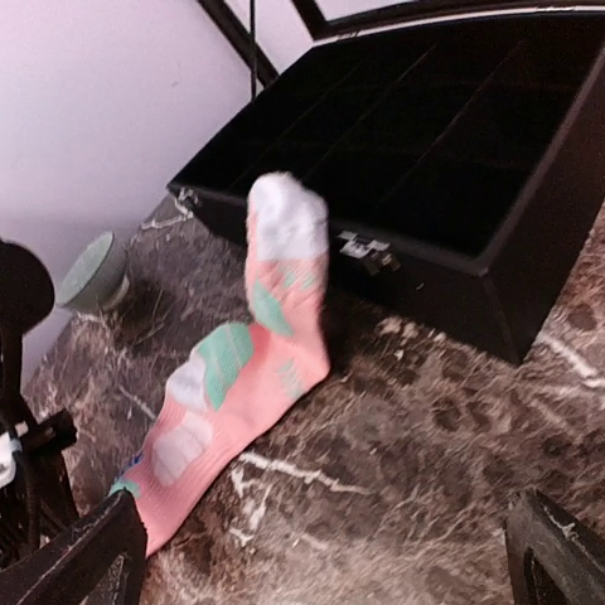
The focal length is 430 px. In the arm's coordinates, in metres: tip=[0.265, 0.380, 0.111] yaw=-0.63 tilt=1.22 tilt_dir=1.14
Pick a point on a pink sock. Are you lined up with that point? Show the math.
Pink sock: pixel (245, 374)
Going straight down, the gripper lands at: (439, 559)
Offset right in the picture ~ -0.104 m
Offset up in the picture ~ 0.119 m
Picture right, in the arm's axes = (cos(yaw), sin(yaw)) = (cos(-0.63), sin(-0.63)) = (0.808, -0.589)
Picture up, in the arm's axes = (-sin(yaw), cos(yaw)) = (0.589, 0.808)
Move = offset right * picture right + offset up * picture up = -0.104 * (0.808, -0.589) + 0.119 * (0.589, 0.808) = (-0.014, 0.157) m
Goal = tip + move = (0.265, 0.380) + (-0.014, 0.157) = (0.251, 0.537) m
Length of the move = sqrt((-0.014)**2 + 0.157**2) = 0.158 m
Lined up (within 0.02 m)? 0.158 >= 0.02, so no
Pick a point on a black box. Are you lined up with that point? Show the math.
Black box: pixel (458, 141)
Going straight down, the gripper lands at: (439, 559)
Offset right in the picture ~ 0.064 m
Offset up in the picture ~ 0.204 m
Picture right, in the arm's axes = (cos(yaw), sin(yaw)) = (cos(-0.63), sin(-0.63)) = (0.808, -0.589)
Picture up, in the arm's axes = (-sin(yaw), cos(yaw)) = (0.589, 0.808)
Move = offset right * picture right + offset up * picture up = 0.064 * (0.808, -0.589) + 0.204 * (0.589, 0.808) = (0.172, 0.127) m
Goal = tip + move = (0.265, 0.380) + (0.172, 0.127) = (0.437, 0.507) m
Length of the move = sqrt(0.172**2 + 0.127**2) = 0.214 m
Lined up (within 0.02 m)? 0.214 >= 0.02, so no
